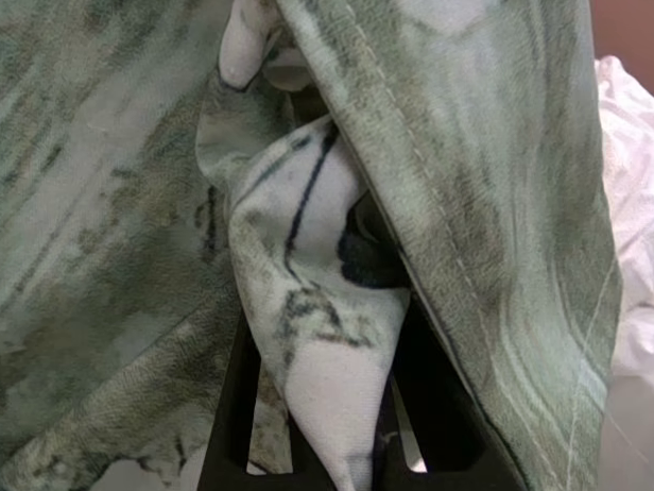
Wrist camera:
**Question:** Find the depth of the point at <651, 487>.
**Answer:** 982 mm or so.

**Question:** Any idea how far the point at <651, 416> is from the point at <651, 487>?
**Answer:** approx 109 mm

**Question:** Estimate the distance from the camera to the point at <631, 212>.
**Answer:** Roughly 1048 mm.

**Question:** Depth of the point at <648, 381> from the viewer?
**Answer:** Somewhere near 962 mm.

